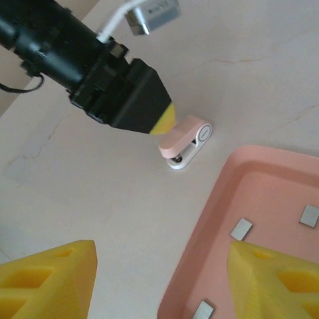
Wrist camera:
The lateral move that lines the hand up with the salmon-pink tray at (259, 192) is 3.8 inches right.
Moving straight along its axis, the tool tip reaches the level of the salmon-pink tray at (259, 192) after 5.8 inches.
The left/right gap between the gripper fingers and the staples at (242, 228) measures 3.0 inches right.
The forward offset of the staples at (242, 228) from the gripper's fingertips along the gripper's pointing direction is 4.8 inches.
